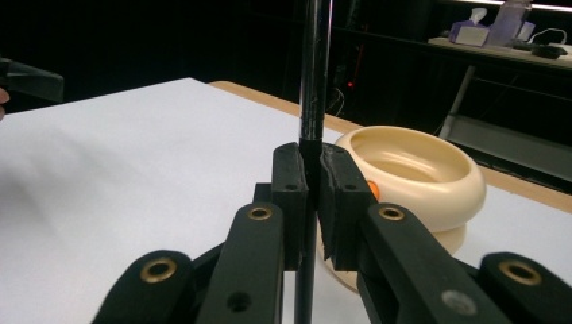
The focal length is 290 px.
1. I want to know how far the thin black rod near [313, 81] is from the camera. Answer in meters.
0.094m.
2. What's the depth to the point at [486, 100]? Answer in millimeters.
1400mm.
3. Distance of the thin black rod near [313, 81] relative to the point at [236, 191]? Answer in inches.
9.0in.
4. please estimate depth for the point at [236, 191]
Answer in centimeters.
30.7cm.
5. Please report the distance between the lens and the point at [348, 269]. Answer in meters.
0.086m.
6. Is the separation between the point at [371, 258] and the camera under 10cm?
Yes.
